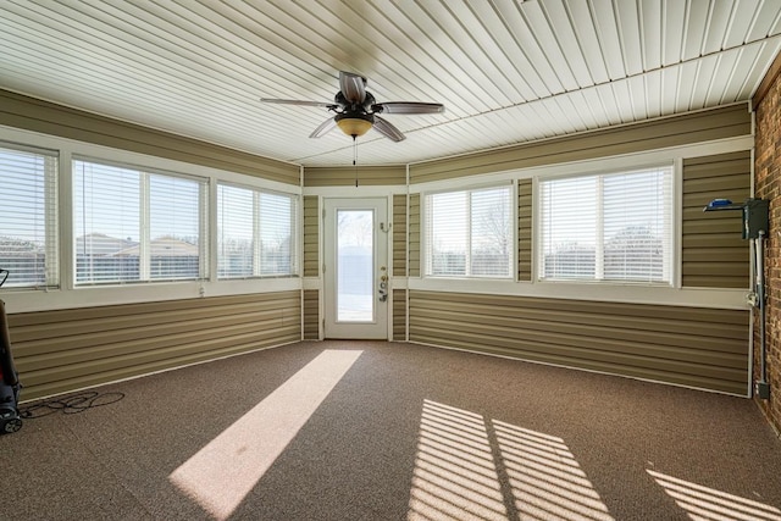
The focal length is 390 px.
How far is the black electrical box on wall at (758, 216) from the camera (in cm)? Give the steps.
Edges: (755, 198), (755, 239)
Actual size: about 32.0 cm
Apparent size = 239 - 198 = 41 px
Distance from the camera = focal length * actual size / apparent size = 390 * 32.0 / 41 = 304.4 cm
